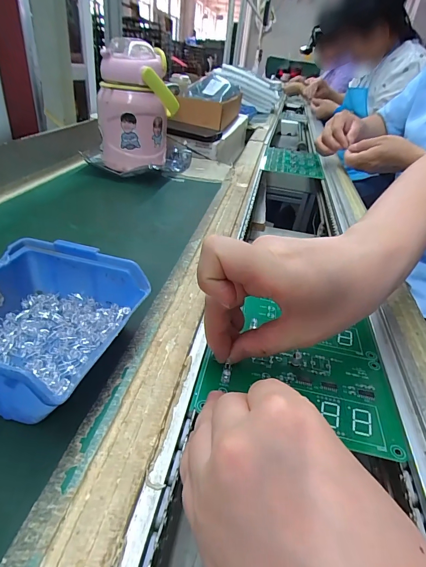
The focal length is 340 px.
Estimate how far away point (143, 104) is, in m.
0.47
